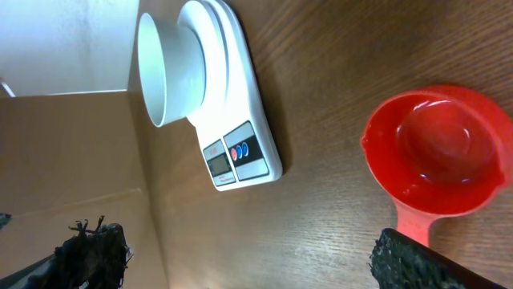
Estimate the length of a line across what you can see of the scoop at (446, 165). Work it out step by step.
Physical span ≈ 5.6 cm
Opposite edges: (397, 94), (477, 209)
Span in the image = √((477 − 397)² + (209 − 94)²) = 140 px
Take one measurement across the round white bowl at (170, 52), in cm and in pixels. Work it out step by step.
Physical span ≈ 9.6 cm
Opposite edges: (165, 22), (179, 118)
Span in the image = √((179 − 165)² + (118 − 22)²) = 97 px
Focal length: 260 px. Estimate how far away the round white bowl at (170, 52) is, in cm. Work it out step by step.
Distance from the camera = focal length × physical span ÷ span in the image = 260 × 9.6 ÷ 97 = 25.7 cm
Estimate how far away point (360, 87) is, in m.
0.170
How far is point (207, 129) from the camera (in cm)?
33.7
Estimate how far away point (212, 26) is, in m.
0.253
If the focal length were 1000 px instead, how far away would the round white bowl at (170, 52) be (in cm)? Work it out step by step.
Distance from the camera = focal length × physical span ÷ span in the image = 1000 × 9.6 ÷ 97 = 99.0 cm
